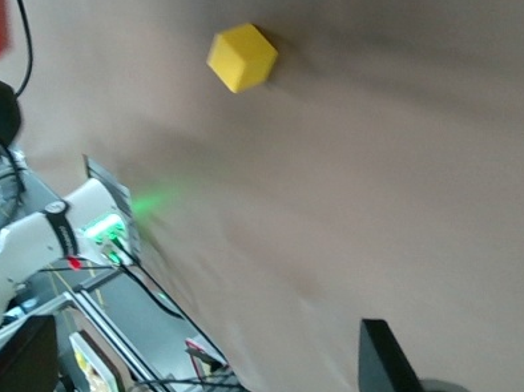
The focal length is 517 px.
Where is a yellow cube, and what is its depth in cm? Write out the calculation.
Position in the image: (241, 56)
Edges: (218, 77), (266, 36)
Apparent span = sqrt((266 - 218)^2 + (77 - 36)^2) = 63 px
Physical span: about 6.9 cm
Distance from the camera = focal length * physical span / apparent span = 517 * 6.9 / 63 = 56.6 cm
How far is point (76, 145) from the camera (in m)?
1.189
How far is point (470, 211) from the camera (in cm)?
45.7
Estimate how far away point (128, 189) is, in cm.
104.9
